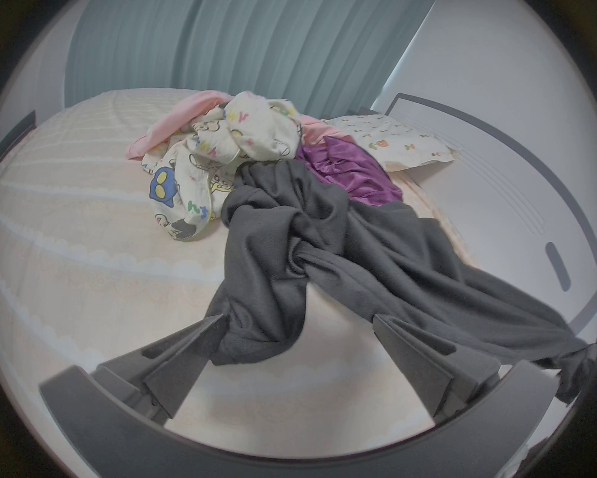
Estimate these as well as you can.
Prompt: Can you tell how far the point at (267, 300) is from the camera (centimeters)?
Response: about 9.7 cm

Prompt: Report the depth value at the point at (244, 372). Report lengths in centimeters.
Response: about 8.1 cm

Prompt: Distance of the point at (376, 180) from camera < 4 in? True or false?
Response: false

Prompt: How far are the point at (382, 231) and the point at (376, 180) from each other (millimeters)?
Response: about 120 mm

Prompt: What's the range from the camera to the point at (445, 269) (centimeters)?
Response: about 11.9 cm

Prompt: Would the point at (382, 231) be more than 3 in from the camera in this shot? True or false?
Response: true

